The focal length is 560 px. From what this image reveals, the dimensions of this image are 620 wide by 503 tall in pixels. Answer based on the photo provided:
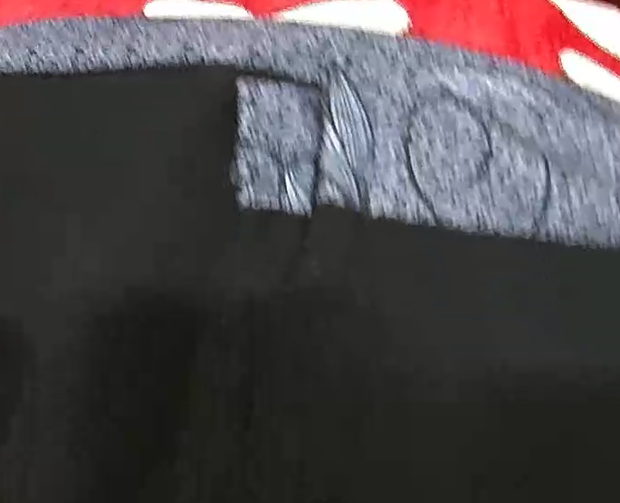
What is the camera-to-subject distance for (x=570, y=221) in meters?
0.16

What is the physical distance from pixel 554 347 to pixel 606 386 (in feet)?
0.07

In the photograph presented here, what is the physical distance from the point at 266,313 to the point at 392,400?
0.146 ft

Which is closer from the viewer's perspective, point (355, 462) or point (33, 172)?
point (355, 462)

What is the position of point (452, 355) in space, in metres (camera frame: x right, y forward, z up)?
(0.040, 0.150, -0.027)

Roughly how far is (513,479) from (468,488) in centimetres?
1.3

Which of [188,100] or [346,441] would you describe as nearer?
[346,441]

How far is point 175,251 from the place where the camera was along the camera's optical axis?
0.576 ft

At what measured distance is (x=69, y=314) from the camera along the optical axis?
6.87 inches

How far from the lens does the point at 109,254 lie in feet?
0.59

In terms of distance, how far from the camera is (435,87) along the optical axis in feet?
0.57

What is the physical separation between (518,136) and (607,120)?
0.04 meters

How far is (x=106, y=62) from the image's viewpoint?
206 mm

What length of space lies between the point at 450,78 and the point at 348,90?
4.3cm

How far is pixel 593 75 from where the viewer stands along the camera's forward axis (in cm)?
22.8

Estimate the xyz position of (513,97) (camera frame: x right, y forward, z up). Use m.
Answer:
(0.072, 0.181, 0.056)

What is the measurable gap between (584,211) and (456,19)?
127 millimetres

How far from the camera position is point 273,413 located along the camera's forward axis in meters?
0.15

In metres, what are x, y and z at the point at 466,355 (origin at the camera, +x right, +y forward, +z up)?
(0.044, 0.150, -0.027)

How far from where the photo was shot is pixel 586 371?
0.473 feet

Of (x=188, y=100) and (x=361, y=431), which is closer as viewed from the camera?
(x=361, y=431)
